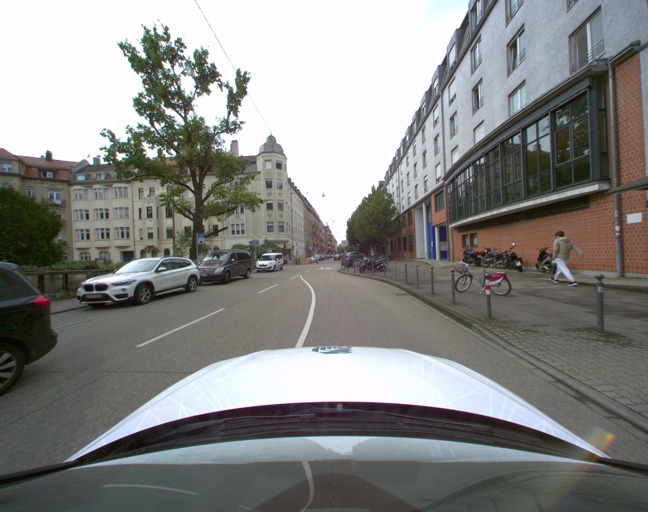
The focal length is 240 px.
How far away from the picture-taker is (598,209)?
890 centimetres

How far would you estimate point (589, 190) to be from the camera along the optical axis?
8828 mm

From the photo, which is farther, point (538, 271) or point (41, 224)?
point (41, 224)

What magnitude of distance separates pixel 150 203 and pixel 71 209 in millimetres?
15634

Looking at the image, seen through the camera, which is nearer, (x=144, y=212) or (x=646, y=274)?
(x=646, y=274)

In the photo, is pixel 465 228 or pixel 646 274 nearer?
pixel 646 274

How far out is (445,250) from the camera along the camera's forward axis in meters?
26.4

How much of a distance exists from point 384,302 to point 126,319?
7222mm

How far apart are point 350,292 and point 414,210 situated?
1020 inches

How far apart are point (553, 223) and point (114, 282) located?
56.5 ft

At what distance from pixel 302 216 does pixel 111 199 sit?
36543 millimetres

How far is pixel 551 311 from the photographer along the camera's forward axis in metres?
5.11

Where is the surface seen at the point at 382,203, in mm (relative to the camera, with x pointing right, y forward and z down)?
(7637, 34544, -7163)

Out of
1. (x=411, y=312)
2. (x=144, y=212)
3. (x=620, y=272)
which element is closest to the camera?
(x=411, y=312)

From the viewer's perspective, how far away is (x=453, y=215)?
19.4m

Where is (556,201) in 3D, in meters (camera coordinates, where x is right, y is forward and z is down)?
(9.95, 10.57, -2.29)

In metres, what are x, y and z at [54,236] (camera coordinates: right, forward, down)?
(-16.45, 14.54, -1.05)

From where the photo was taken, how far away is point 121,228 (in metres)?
42.7

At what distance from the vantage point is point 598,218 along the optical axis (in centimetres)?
894

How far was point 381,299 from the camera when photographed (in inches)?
326

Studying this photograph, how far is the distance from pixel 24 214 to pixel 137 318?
1303 centimetres

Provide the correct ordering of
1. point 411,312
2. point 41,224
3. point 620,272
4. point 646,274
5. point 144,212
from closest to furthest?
point 411,312 → point 646,274 → point 620,272 → point 41,224 → point 144,212

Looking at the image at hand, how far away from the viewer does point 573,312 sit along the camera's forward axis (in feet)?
16.2
